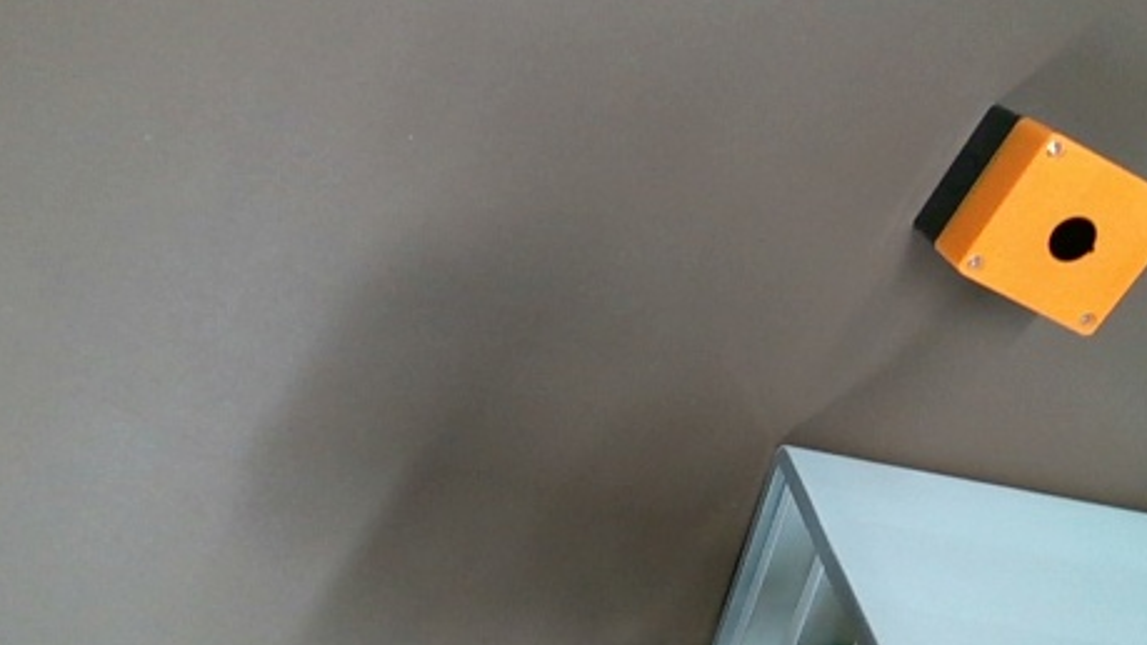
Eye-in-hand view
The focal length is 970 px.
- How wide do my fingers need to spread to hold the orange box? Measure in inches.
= 3.8
